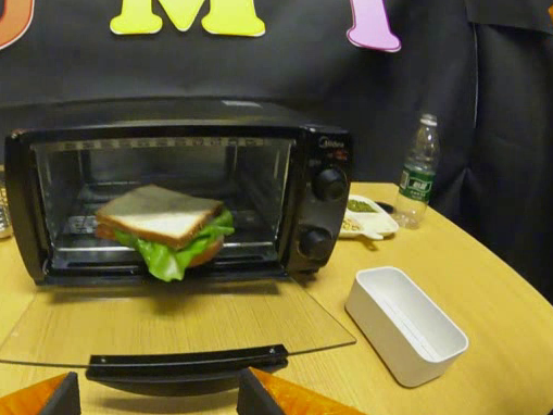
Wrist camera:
Tell me if the door at (x=176, y=327) is nearer to the camera than 0.2 m. True or false? -> false
In terms of depth, which comes first from the camera: point (x=447, y=279) or point (x=327, y=143)? -> point (x=327, y=143)
If you stretched a string from the door at (x=176, y=327) straight to the sandwich at (x=164, y=228), how long would it be? Give it in metres. Just the number. -> 0.107
